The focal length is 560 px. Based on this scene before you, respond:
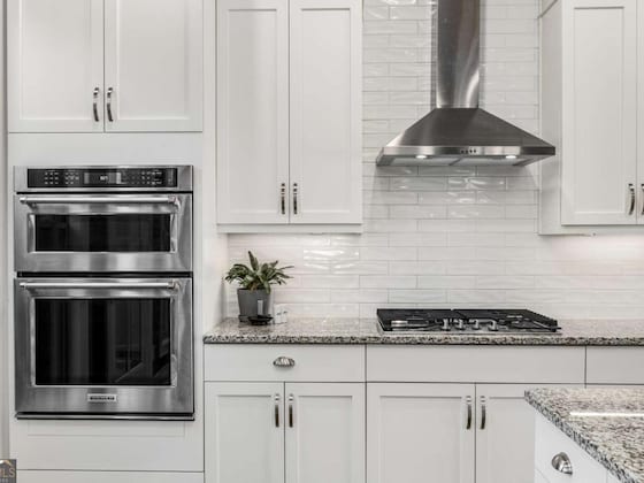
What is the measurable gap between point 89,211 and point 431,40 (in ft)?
6.41

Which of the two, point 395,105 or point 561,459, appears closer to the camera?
point 561,459

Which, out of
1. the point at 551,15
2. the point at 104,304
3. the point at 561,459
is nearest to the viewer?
the point at 561,459

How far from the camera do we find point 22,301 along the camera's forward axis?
2.37 metres

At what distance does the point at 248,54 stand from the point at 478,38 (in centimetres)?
117

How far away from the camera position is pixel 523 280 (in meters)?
3.02

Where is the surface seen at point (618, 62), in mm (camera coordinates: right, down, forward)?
(1402, -847, 2672)

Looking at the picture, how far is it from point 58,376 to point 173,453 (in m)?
0.59

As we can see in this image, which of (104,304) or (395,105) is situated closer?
(104,304)

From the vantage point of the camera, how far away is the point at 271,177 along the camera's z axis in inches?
107

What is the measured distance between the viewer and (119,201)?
235 cm

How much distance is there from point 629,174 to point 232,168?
1894mm

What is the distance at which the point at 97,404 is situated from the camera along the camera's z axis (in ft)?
7.80

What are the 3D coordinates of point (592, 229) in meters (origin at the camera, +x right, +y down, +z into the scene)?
(1.31, -0.06, 2.72)

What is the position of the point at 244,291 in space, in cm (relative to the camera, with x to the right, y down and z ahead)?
(-39, 25, 278)

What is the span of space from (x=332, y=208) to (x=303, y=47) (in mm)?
794

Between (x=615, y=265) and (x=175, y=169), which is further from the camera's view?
(x=615, y=265)

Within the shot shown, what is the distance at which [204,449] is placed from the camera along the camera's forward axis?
2.41 m

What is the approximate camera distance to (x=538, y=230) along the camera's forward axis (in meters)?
3.00

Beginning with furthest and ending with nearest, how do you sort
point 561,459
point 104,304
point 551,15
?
point 551,15 → point 104,304 → point 561,459

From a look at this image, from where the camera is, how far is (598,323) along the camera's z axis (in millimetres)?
2842

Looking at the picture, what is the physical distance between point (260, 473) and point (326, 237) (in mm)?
1236

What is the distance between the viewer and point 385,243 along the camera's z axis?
9.97ft
